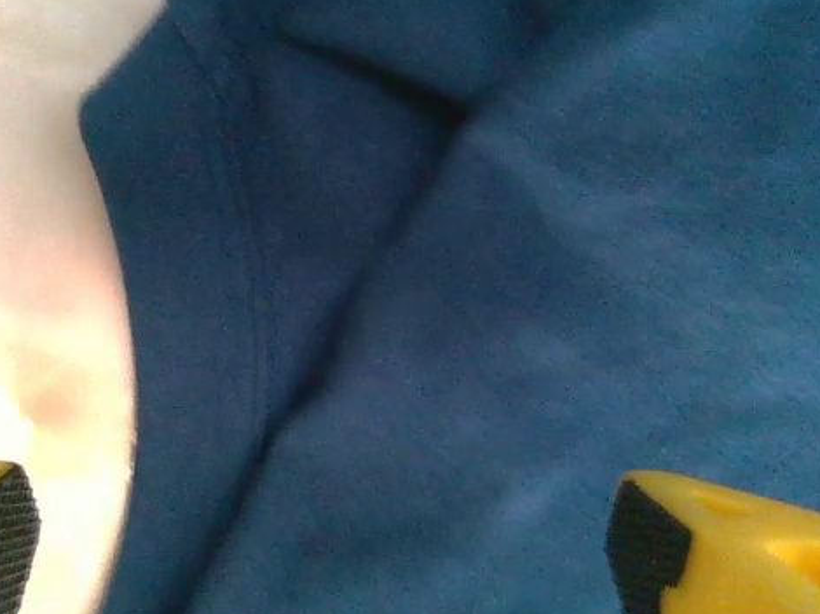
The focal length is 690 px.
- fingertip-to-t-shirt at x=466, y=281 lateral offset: Right: 0.027 metres
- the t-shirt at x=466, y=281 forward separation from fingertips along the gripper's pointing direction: 0.043 metres
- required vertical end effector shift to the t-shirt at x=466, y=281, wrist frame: Up: 0.011 metres
